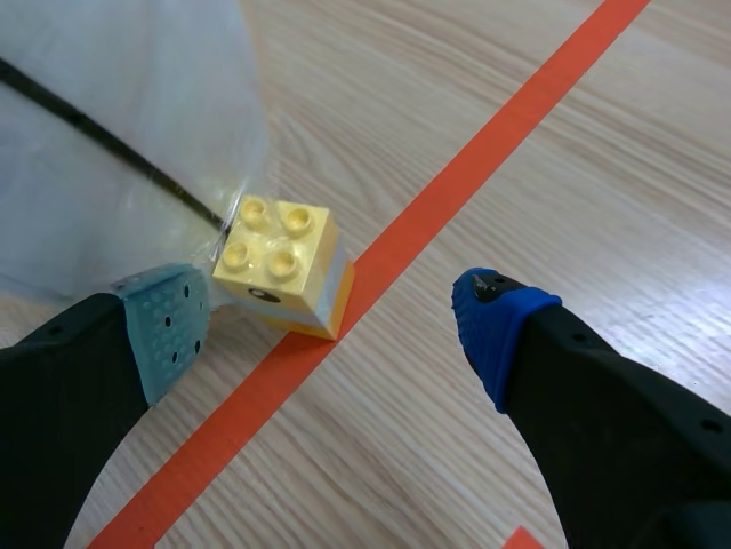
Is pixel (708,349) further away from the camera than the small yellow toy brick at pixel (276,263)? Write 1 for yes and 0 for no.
1
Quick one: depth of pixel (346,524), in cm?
16.8 centimetres
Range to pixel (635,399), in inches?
2.8 inches
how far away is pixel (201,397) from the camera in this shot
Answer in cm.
19.2 centimetres
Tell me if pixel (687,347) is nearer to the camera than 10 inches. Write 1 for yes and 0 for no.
1
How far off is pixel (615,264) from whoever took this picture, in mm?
192 millimetres
